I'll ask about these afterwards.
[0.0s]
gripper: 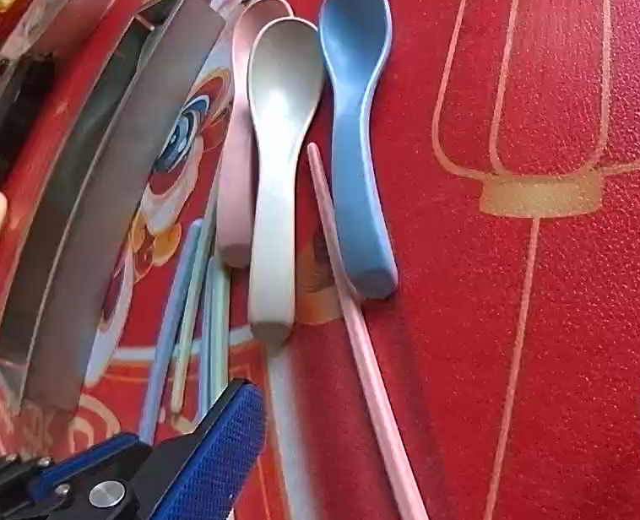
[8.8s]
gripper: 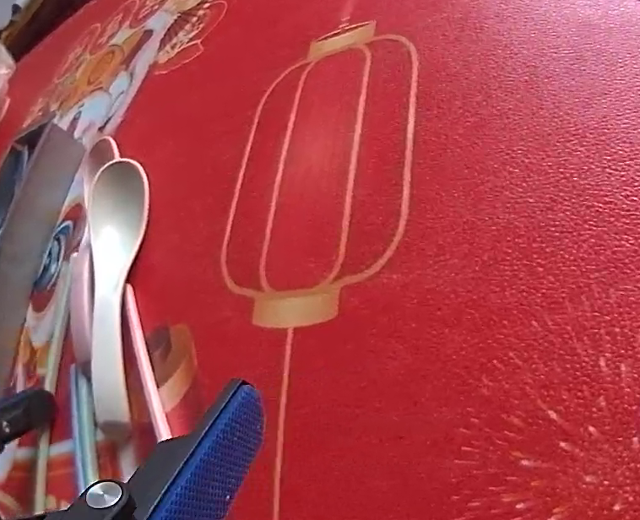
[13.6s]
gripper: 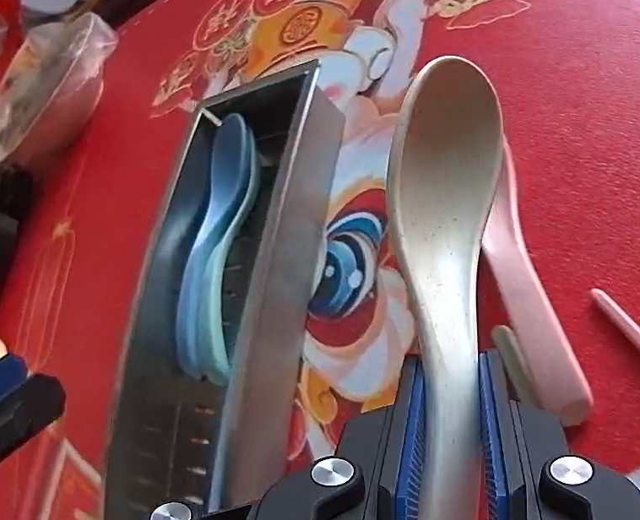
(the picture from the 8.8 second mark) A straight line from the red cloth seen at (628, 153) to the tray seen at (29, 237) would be 35.7 cm long.
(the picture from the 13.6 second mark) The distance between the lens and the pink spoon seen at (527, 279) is 17.0 cm.
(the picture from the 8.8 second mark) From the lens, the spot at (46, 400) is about 25.6 cm away.
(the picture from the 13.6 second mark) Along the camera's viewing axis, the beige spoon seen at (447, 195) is 12.6 cm out.
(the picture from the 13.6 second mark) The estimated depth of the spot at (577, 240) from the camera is 18.3 cm.
